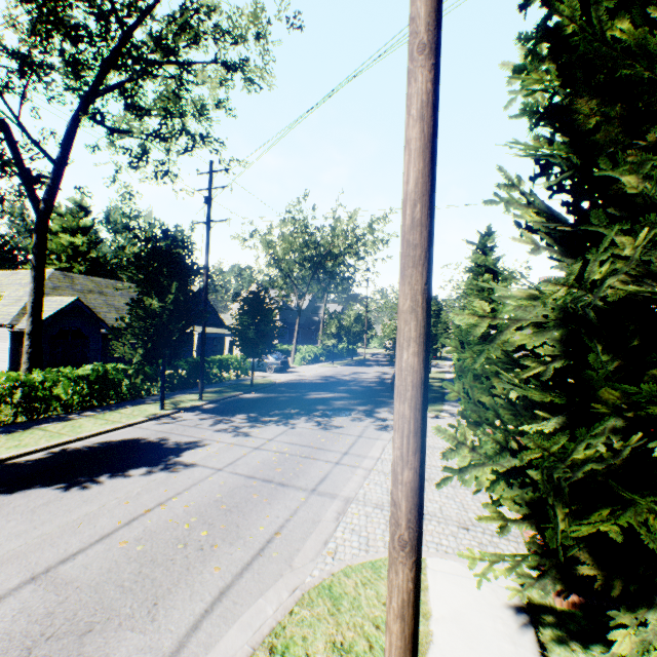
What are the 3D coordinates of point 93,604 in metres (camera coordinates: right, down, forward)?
(-3.15, 3.70, 4.41)

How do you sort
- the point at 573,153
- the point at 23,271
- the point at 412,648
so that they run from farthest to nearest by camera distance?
the point at 23,271, the point at 573,153, the point at 412,648

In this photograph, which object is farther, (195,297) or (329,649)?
(195,297)

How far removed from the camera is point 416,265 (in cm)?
207

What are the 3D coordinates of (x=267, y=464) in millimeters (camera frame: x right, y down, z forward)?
(-1700, 3785, 9141)

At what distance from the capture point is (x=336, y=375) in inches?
1137

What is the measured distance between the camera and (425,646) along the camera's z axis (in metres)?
3.89

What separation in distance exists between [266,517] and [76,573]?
302 centimetres

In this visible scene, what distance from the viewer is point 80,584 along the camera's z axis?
4723 millimetres

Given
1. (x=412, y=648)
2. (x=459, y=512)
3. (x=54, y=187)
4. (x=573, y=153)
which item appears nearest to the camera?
(x=412, y=648)

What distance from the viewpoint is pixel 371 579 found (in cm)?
491

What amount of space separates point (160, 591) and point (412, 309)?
5.45m

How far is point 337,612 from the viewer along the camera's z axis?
4.31 meters

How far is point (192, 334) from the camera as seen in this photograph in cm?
1459

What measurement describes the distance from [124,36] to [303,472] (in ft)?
60.5

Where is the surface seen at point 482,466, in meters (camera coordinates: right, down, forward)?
(1.56, 1.39, 3.32)

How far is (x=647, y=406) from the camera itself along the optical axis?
2.52m

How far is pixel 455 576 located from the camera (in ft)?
16.6

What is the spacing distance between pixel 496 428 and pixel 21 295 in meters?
30.3

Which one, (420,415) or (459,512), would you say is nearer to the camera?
(420,415)

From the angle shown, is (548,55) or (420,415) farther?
(548,55)

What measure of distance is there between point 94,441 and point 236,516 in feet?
22.3

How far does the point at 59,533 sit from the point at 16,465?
425 cm
